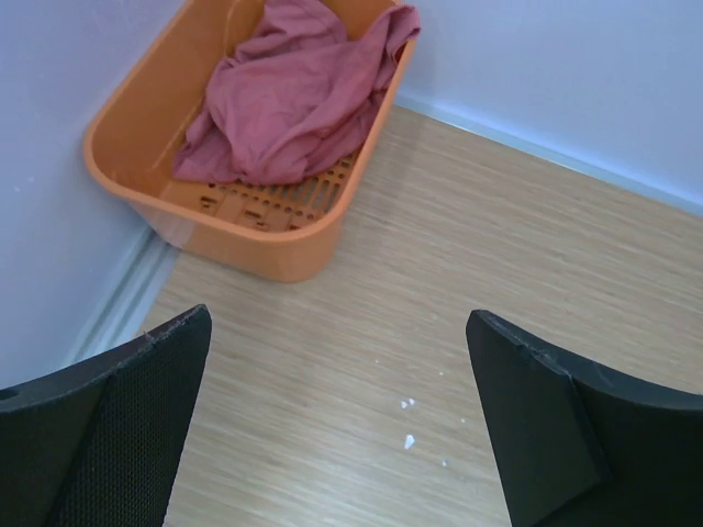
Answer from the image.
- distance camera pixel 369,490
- Pixel 369,490 appears at a camera distance of 0.473 metres.
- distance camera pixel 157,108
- Pixel 157,108 appears at a camera distance of 0.516 metres.
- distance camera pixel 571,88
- Pixel 571,88 appears at a camera distance of 0.602 metres.
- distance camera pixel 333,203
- Pixel 333,203 appears at a camera distance of 0.585 metres.
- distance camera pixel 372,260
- Pixel 372,260 appears at a camera distance of 0.580 metres.
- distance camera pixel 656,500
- Pixel 656,500 appears at a camera distance of 0.065 metres.
